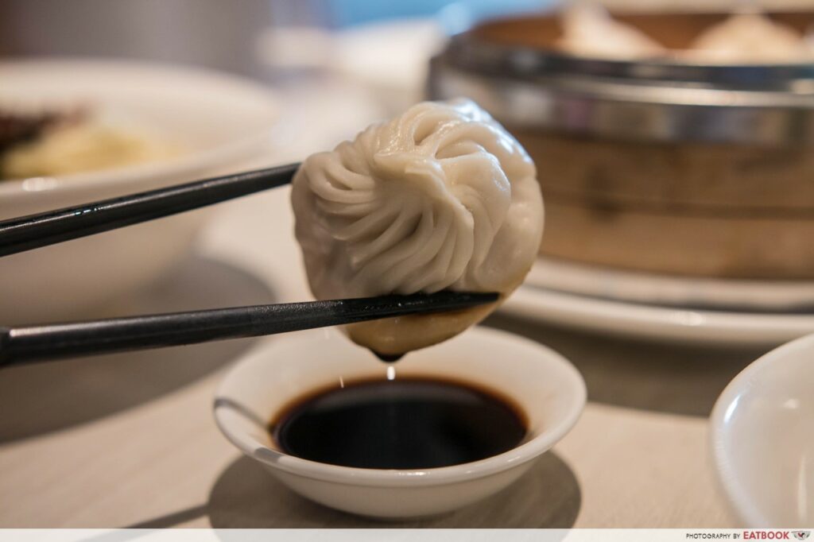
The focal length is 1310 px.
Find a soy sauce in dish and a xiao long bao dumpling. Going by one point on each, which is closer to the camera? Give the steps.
Soy sauce in dish: at (399, 424), depth ≈ 30.2 cm
Xiao long bao dumpling: at (418, 217), depth ≈ 27.1 cm
Compare the depths: 27.1 < 30.2
Closer to the camera: xiao long bao dumpling
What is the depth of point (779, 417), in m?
0.26
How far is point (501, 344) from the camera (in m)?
0.32
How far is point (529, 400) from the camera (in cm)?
29.9
